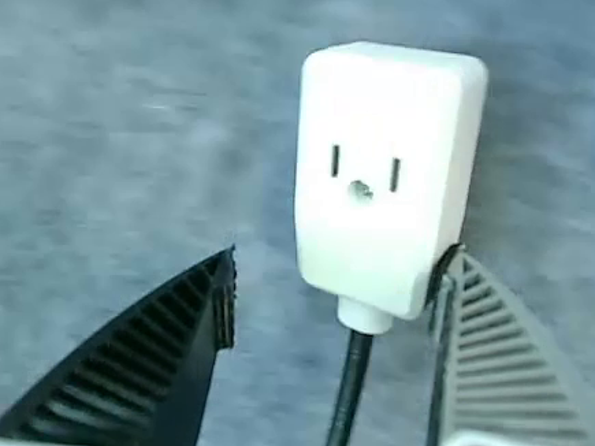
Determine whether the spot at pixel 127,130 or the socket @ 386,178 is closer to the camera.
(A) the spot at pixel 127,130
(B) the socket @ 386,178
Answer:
(B) the socket @ 386,178
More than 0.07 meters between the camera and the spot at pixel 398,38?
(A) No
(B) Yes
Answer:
(B) Yes
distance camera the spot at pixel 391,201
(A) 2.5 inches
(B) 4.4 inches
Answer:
(B) 4.4 inches
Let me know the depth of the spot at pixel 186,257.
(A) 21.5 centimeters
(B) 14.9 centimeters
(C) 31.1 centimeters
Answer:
(B) 14.9 centimeters
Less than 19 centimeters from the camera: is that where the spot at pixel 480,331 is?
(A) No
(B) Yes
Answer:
(B) Yes
